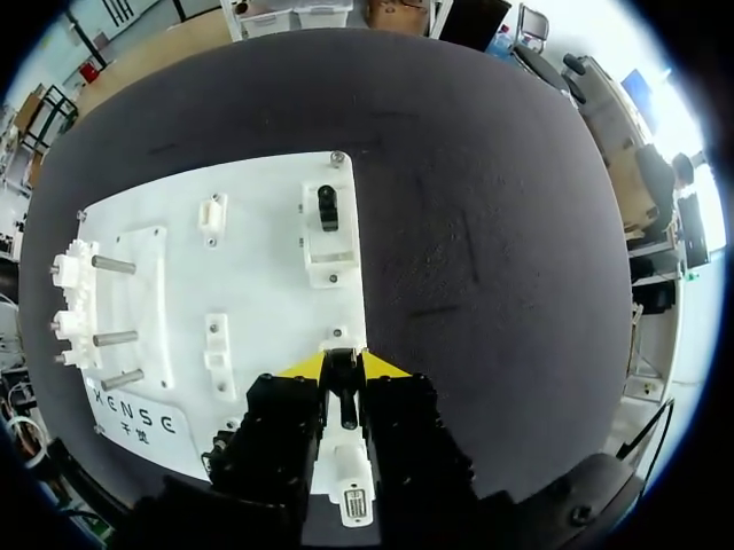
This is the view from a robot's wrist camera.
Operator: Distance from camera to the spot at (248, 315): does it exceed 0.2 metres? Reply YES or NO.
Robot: NO
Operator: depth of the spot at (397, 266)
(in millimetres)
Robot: Around 156 millimetres.
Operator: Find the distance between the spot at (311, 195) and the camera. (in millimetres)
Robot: About 130 millimetres from the camera.
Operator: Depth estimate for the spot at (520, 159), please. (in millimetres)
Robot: It's roughly 183 millimetres from the lens.
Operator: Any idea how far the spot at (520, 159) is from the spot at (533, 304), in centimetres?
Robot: approx 14.1 centimetres
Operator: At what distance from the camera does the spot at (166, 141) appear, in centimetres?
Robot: 15.5 centimetres.
